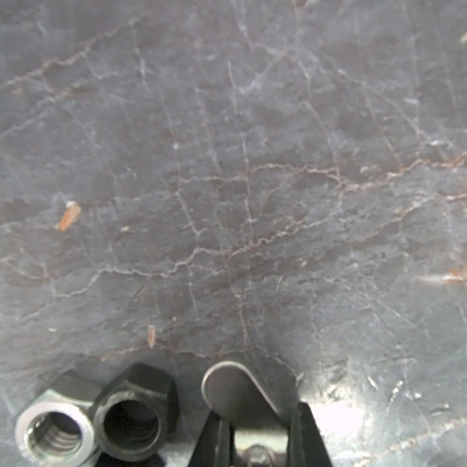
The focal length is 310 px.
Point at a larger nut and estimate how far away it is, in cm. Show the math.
Pixel: (137, 404)
Endpoints: (105, 388), (166, 437)
Size in pixels = sqrt((166 - 105)^2 + (437 - 388)^2) = 78 px
Real size ≈ 2.1 cm
Distance from the camera = focal length * real size / size in pixels = 310 * 2.1 / 78 = 8.3 cm
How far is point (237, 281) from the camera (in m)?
0.091
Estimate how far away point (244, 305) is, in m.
0.092
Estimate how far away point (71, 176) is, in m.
0.083
